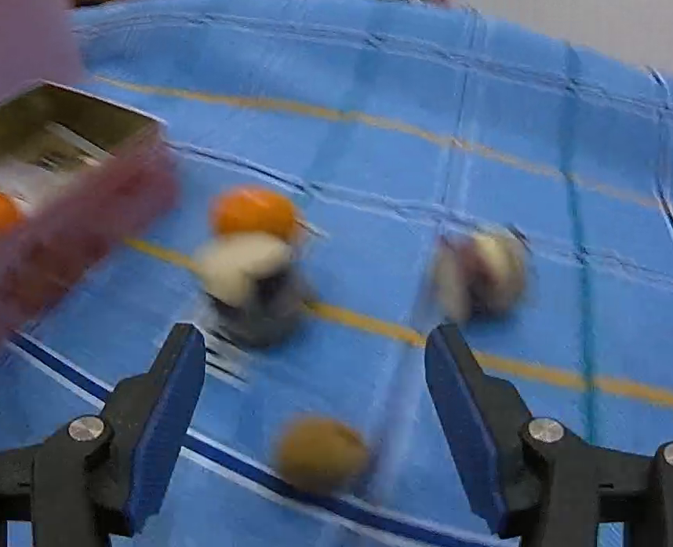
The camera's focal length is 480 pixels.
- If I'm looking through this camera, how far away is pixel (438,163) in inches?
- 11.3 inches.
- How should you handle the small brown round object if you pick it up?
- Close the fingers gently around its middle, so that it isn't squashed and doesn't roll away.
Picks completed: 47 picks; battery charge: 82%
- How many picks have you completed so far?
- I have completed 47 picks so far.
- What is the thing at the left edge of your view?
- It is an open pink box with a few things inside it.
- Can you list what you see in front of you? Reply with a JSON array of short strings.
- ["blue striped cloth", "open pink box", "orange round object", "cream and dark grey object", "small brown round object", "whitish and purplish round object", "two gripper fingers"]
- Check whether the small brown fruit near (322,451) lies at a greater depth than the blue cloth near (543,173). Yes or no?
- No.
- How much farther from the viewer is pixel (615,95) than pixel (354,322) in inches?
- 3.5 inches.
